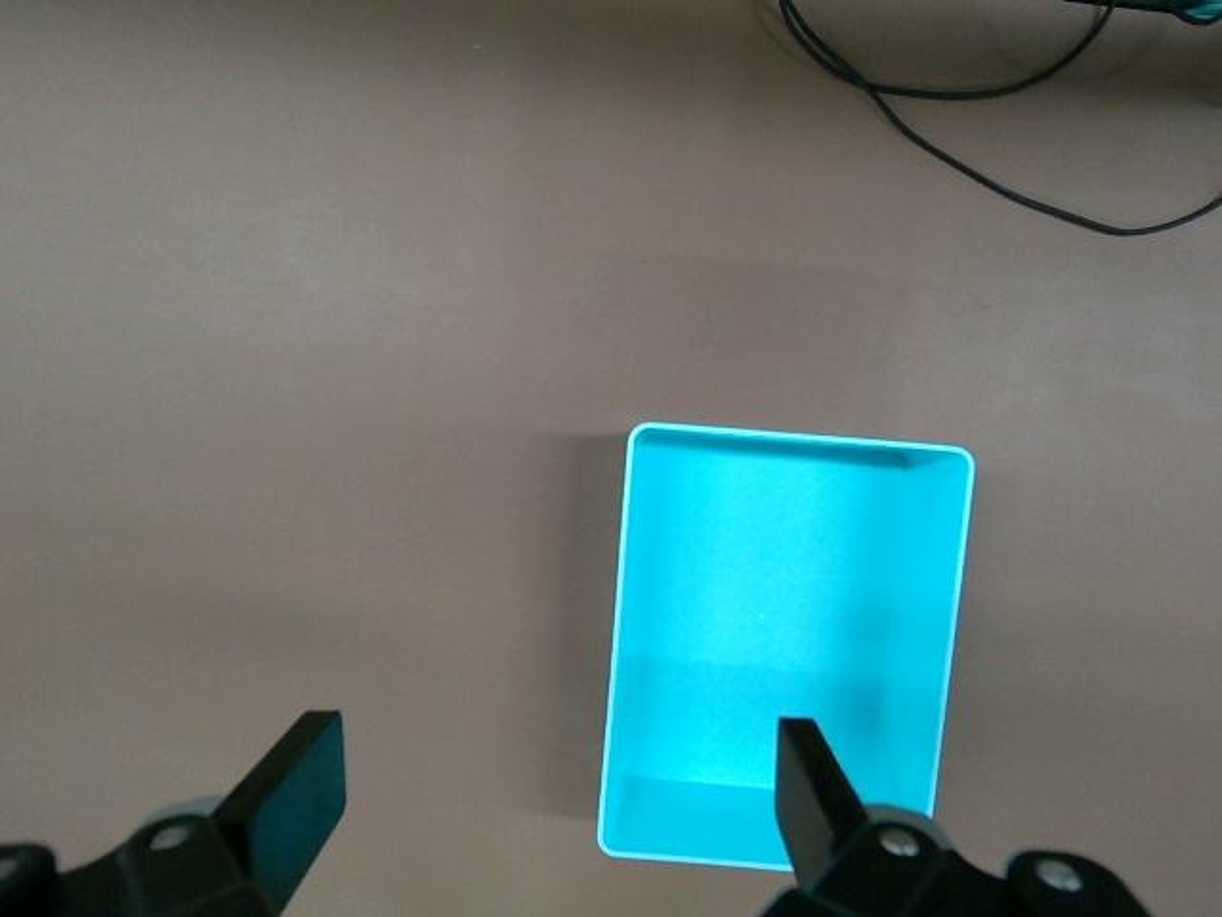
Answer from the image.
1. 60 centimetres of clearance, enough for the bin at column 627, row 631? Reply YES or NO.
YES.
